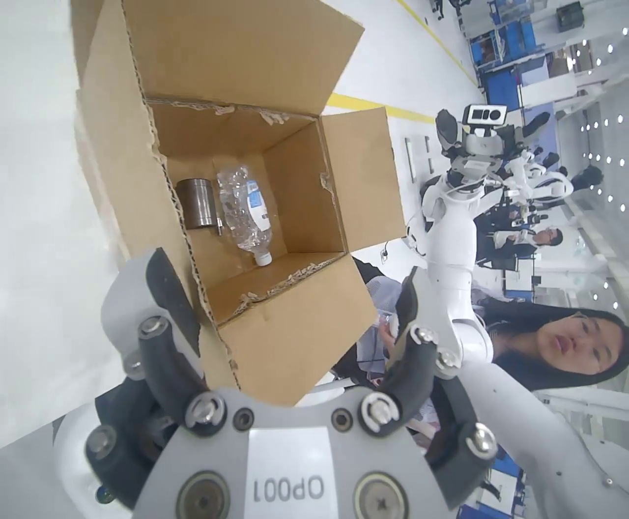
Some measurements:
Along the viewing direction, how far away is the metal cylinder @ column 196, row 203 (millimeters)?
That's 349mm.
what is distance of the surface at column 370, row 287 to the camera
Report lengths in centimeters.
It's roughly 90.7cm from the lens.
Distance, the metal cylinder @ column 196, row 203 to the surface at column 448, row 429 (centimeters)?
roughly 36.9cm
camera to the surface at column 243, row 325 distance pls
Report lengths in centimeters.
Around 25.6cm.
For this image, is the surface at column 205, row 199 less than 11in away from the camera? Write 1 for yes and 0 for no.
0
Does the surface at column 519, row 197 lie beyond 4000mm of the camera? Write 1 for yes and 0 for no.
0
